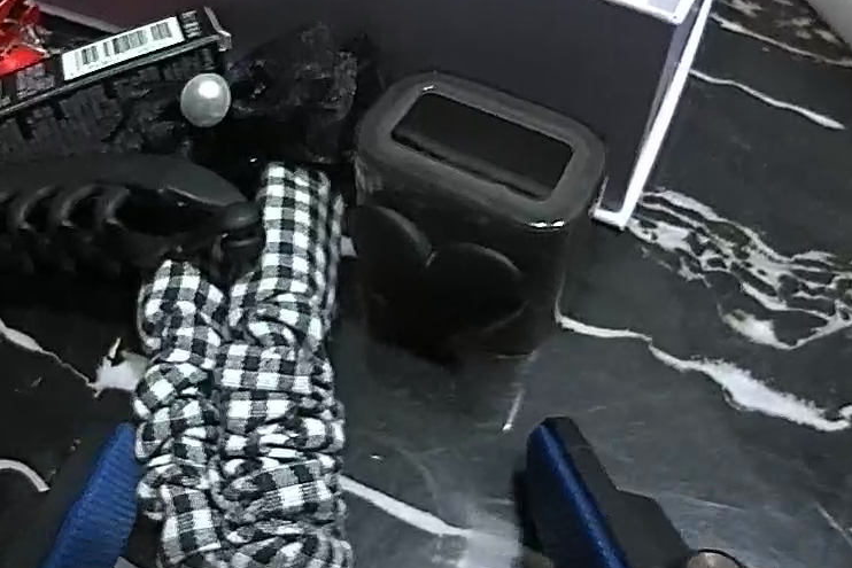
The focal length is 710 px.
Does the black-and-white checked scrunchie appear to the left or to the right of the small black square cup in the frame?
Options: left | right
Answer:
left
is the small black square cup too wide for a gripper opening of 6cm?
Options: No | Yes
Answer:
No
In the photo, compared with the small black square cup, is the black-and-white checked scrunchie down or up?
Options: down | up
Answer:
down
